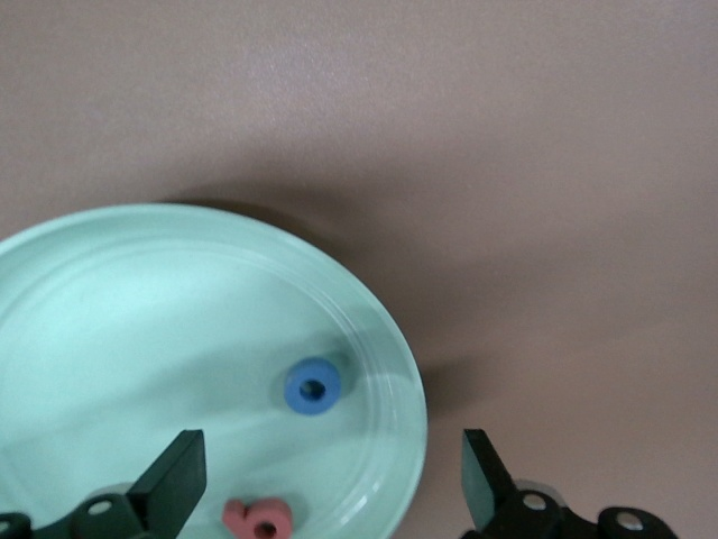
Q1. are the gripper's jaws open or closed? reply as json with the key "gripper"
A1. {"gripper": "open"}

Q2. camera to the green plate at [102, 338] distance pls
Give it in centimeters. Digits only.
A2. 17

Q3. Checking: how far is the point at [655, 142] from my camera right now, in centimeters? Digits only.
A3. 19

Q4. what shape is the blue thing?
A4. it's a round ring with a hole in the middle.

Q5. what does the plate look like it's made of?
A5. it looks like it's made of plastic.

